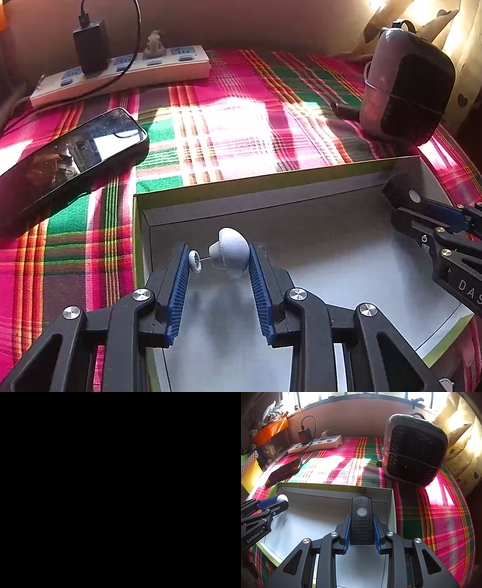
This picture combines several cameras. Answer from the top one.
(1) Along the viewing direction, how far away is the spot at (x=137, y=202), in millimetres? Format: JSON
Solution: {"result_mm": 120}
(2) What's the camera's distance to the dark desk fan at pixel (x=406, y=94), in millimetres? Format: JSON
Solution: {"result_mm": 183}
(3) Estimate depth: the black charger at pixel (x=92, y=48). In millimetres, please. Format: JSON
Solution: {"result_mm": 211}
